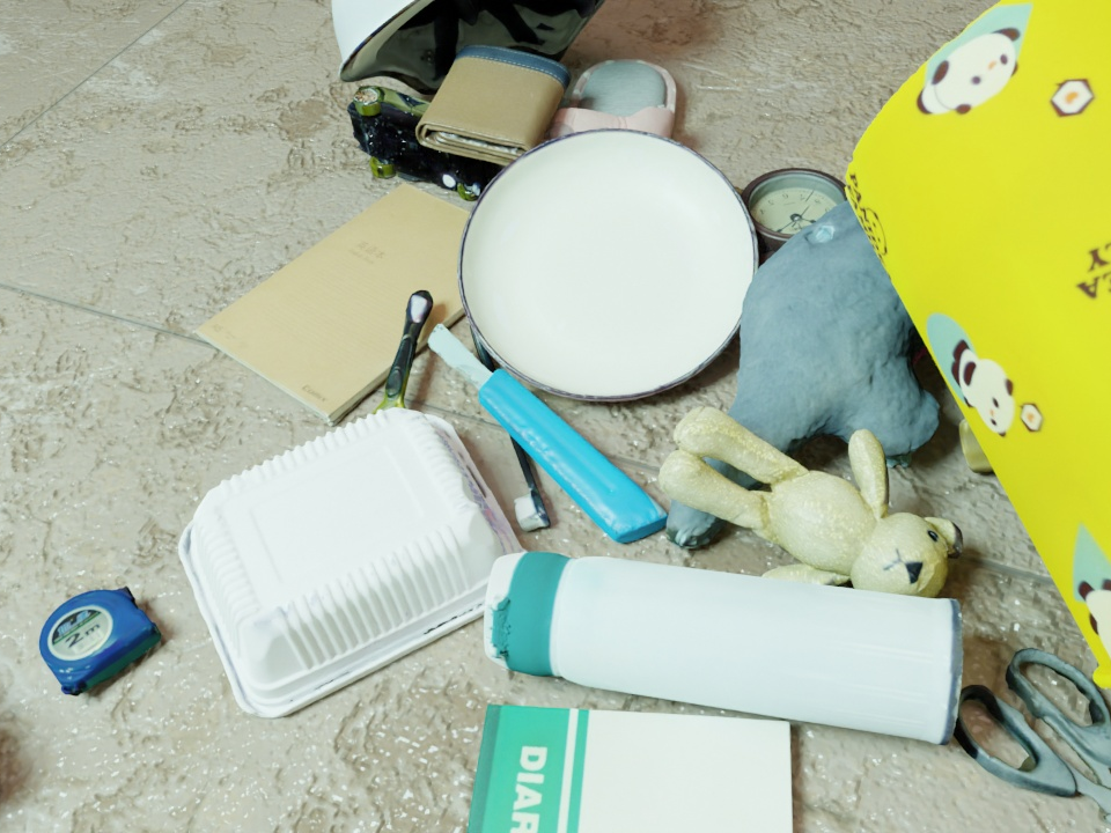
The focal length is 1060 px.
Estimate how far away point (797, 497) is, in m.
0.506
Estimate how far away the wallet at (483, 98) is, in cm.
77.5
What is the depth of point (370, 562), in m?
0.550
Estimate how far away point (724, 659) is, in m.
0.482
